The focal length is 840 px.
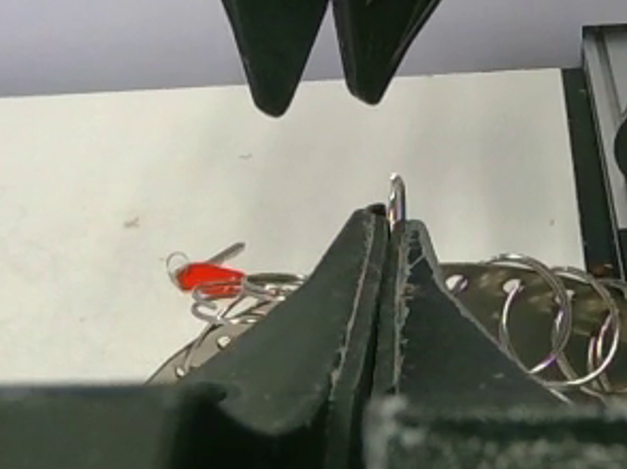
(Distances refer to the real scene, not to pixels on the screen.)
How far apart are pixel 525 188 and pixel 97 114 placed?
383 millimetres

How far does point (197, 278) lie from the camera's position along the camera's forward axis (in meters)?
0.564

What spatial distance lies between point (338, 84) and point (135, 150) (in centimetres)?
17.6

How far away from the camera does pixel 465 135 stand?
0.631 meters

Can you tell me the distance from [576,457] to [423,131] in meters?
0.625

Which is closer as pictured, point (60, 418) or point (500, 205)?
point (60, 418)

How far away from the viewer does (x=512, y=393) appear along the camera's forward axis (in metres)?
0.075

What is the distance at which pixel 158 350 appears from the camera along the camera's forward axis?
1.726 feet

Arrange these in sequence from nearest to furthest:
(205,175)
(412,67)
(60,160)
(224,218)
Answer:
(224,218), (205,175), (60,160), (412,67)

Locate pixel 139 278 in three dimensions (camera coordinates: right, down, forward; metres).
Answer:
(-0.113, 0.027, 0.579)

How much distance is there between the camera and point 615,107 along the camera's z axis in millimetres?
629

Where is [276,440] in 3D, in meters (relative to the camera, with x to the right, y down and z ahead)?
(-0.002, 0.010, 0.045)

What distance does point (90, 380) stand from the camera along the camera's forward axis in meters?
0.520

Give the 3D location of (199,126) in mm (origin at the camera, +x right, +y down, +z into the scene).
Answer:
(-93, -90, 704)

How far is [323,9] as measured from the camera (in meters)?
0.374

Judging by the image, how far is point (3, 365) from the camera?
54.2cm

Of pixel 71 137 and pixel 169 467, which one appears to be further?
pixel 71 137

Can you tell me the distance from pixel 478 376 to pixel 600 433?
4.8cm

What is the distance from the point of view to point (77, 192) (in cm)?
66.4

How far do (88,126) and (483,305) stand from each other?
407 millimetres

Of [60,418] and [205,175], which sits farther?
[205,175]

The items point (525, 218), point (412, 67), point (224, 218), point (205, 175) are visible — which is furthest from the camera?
point (412, 67)

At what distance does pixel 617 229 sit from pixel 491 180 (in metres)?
0.098
